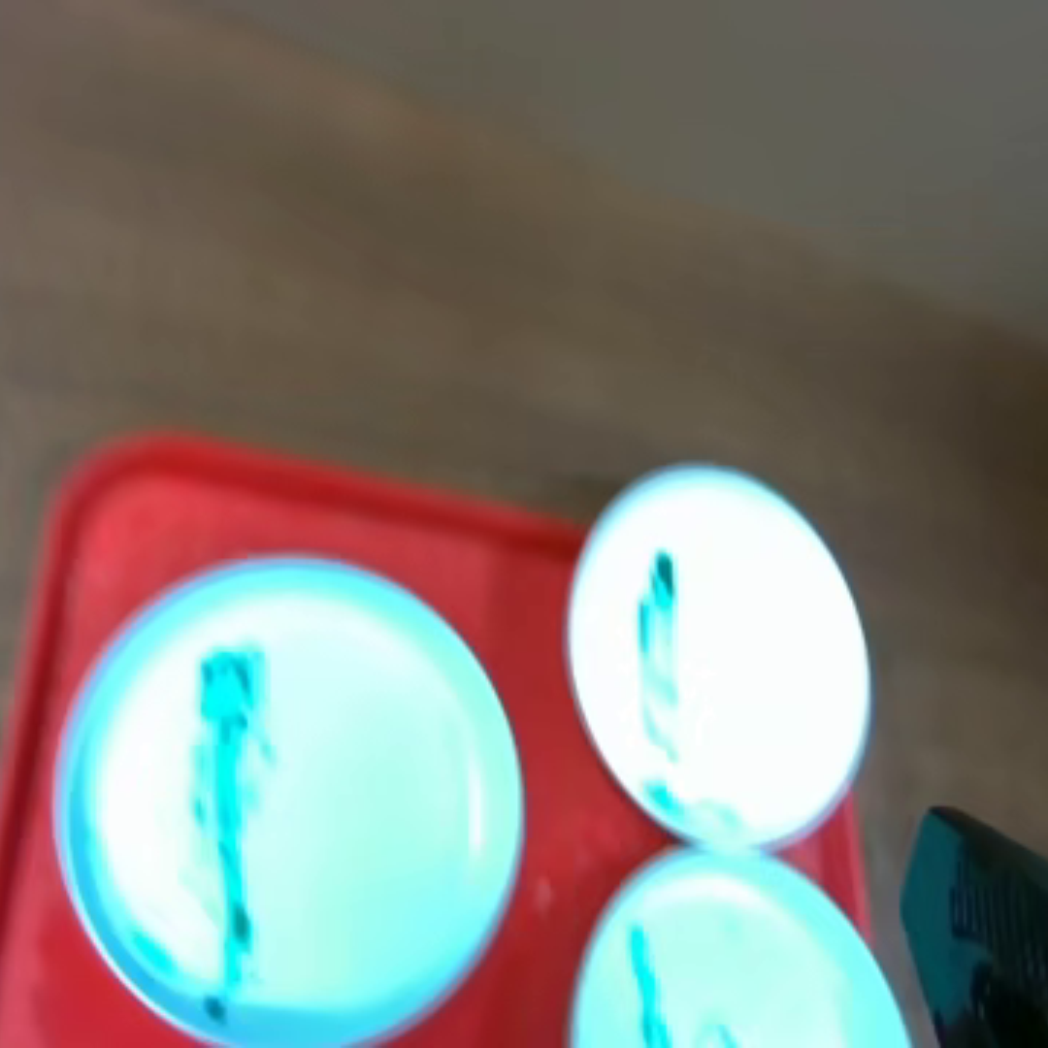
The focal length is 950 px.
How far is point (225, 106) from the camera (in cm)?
49.2
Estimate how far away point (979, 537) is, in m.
0.635
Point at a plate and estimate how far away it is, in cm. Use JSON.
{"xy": [289, 825], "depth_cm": 37.7}
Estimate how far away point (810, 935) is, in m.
0.453
